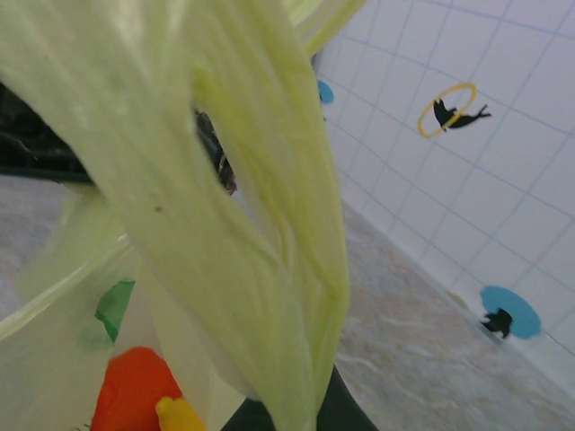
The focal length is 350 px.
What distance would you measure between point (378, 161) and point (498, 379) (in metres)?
0.396

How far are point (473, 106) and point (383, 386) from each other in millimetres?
406

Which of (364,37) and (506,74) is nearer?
(506,74)

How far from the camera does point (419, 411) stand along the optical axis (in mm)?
380

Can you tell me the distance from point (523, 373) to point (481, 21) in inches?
18.97

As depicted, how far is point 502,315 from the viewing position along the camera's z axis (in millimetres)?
522

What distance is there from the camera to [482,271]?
538mm

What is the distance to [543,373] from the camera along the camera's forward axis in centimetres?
48.1

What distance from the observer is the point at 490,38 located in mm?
477

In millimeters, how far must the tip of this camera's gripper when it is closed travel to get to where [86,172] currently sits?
84

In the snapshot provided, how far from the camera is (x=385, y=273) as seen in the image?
563 millimetres

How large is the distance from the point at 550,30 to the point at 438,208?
274 mm

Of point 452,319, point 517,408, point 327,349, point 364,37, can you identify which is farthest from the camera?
point 364,37

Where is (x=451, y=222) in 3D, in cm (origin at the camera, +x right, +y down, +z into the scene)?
(26.0, 1.0, 56.6)

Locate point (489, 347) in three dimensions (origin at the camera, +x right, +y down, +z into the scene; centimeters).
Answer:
(27.5, 18.2, 48.2)

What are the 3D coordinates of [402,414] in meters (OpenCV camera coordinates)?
(0.119, 0.213, 0.373)

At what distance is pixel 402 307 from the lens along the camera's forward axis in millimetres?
508

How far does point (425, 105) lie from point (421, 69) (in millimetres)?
57

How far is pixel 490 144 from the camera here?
49.9cm

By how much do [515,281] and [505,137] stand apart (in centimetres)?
20.5

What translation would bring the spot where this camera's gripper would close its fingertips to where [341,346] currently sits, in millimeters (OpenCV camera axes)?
(60, 124, 332)

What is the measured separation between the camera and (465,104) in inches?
20.43

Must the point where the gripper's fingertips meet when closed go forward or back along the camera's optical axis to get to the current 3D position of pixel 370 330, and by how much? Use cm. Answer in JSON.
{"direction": "forward", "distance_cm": 36.4}

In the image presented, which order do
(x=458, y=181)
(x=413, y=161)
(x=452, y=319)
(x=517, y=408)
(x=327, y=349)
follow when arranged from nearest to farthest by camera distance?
(x=327, y=349)
(x=517, y=408)
(x=452, y=319)
(x=458, y=181)
(x=413, y=161)

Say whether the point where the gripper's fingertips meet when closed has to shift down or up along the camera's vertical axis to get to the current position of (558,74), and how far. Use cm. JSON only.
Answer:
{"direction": "up", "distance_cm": 20.7}

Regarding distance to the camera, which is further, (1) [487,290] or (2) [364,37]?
(2) [364,37]
